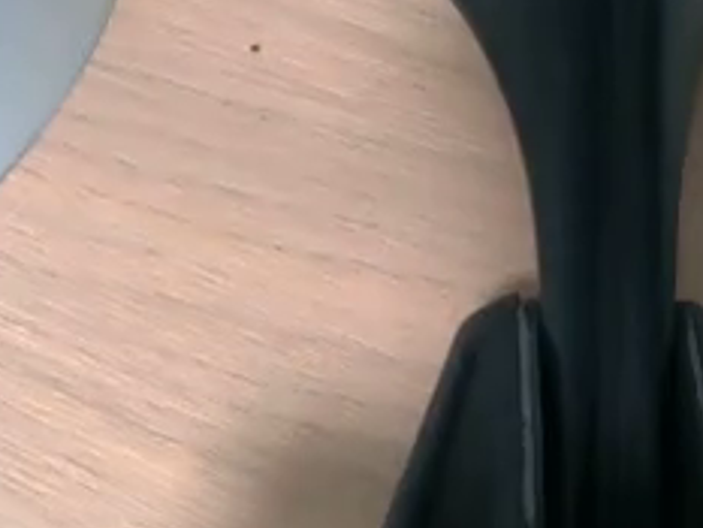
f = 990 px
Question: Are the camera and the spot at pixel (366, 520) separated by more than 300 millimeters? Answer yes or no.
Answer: No.

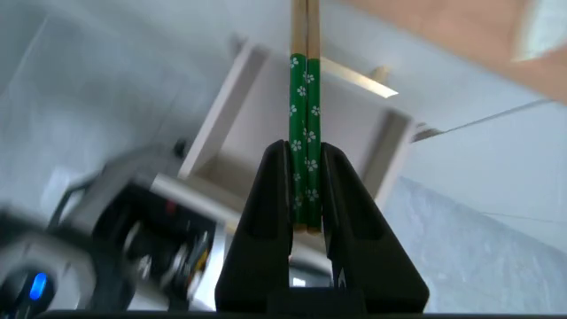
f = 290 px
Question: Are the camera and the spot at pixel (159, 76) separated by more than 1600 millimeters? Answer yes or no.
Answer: No.

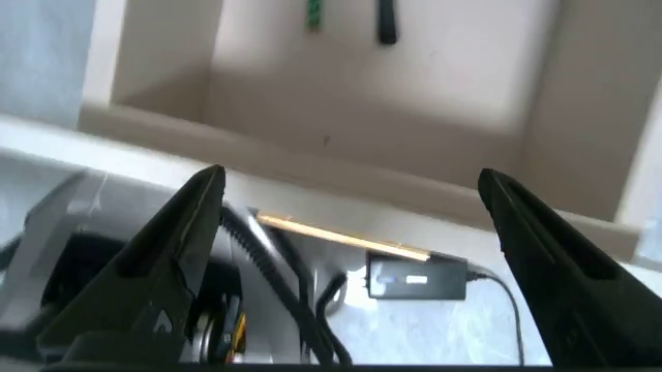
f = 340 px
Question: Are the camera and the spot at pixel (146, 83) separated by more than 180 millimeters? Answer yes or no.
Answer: Yes.

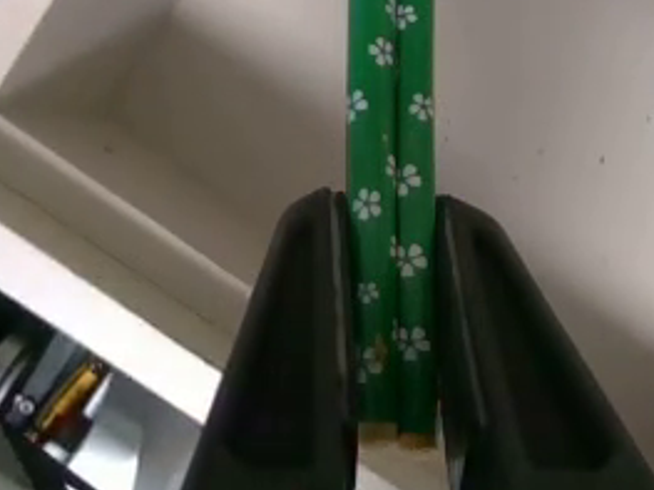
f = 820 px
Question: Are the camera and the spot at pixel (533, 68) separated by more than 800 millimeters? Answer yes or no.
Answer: No.

